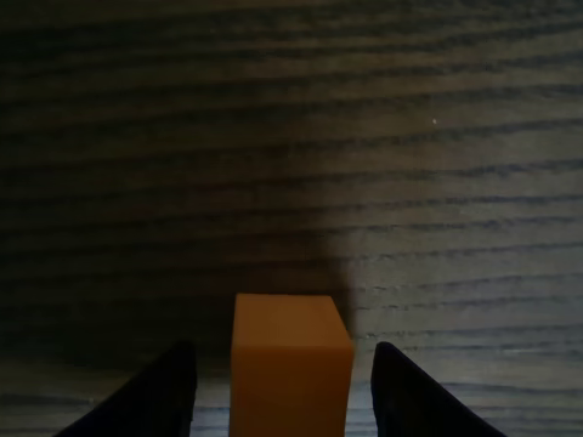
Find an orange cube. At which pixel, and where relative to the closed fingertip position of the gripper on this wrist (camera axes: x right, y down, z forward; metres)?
[290, 346], offset (0.003, -0.010, -0.018)

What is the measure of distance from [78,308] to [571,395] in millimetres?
153

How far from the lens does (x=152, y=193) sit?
0.10 meters

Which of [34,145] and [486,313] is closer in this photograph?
[34,145]

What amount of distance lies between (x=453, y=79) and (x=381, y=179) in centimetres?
3.2

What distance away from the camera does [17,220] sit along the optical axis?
0.10 metres

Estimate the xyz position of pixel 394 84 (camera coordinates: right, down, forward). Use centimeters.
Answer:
(2.6, -3.4, 10.1)

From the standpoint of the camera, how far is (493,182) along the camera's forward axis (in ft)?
0.36

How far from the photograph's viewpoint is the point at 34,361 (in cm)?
10.6

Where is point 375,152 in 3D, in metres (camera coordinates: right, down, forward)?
(0.022, -0.018, 0.106)

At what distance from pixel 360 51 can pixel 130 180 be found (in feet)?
0.22

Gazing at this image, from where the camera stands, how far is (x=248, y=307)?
0.10 meters

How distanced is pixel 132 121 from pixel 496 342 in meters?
0.12

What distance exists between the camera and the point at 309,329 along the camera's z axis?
8.6cm

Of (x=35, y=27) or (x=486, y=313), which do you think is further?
(x=486, y=313)

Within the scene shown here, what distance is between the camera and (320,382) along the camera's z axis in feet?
0.26

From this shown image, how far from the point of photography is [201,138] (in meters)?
0.10
